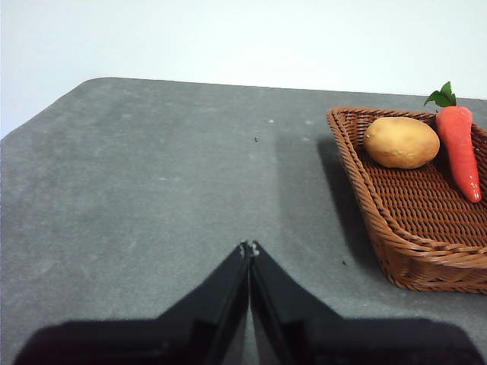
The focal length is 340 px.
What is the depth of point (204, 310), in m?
0.081
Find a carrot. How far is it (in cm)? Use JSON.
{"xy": [453, 119], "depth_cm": 42.1}
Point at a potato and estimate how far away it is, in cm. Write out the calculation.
Location: (401, 142)
Endpoints: (364, 142), (439, 142)
Apparent size = 439 - 364 = 75 px
Real size ≈ 8.5 cm
Depth = focal length * real size / apparent size = 340 * 8.5 / 75 = 38.5 cm
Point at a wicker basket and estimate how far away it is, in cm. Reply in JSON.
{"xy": [428, 232], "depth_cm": 32.5}
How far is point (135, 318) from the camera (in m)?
0.236
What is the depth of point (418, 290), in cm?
27.6
